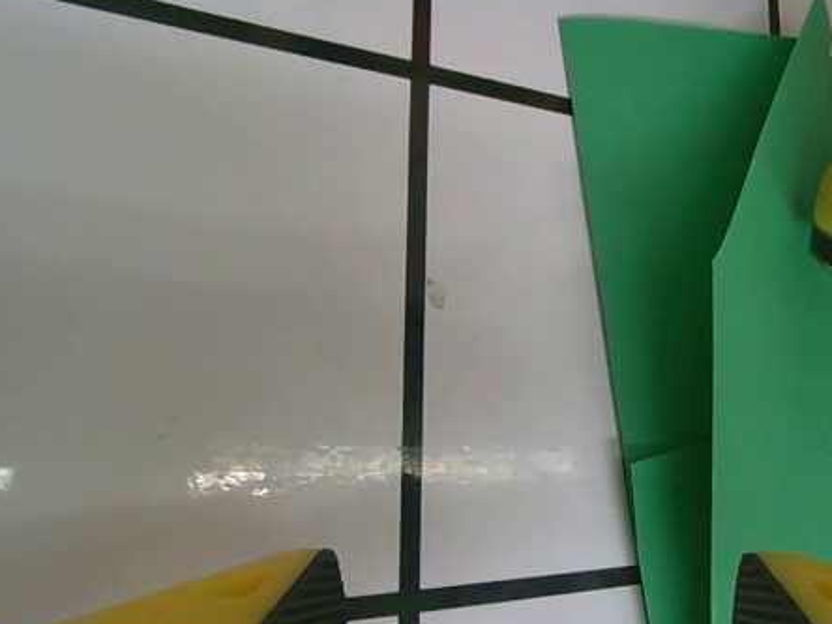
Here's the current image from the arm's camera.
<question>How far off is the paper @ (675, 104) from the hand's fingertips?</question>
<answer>12.3 cm</answer>
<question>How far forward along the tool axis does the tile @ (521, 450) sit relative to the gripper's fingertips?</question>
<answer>5.0 cm</answer>
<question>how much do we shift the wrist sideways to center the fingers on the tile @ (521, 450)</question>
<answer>0.3 cm to the left</answer>
